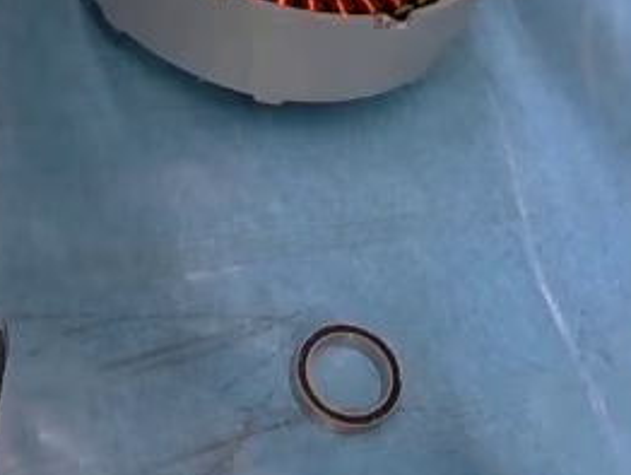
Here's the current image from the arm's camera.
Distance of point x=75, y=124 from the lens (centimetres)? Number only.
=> 18.4
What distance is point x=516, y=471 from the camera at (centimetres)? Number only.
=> 17.4
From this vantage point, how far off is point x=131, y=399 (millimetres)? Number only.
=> 158
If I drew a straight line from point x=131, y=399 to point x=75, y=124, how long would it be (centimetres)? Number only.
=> 5.8
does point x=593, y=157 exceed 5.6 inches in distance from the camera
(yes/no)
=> yes
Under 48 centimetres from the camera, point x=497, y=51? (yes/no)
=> yes
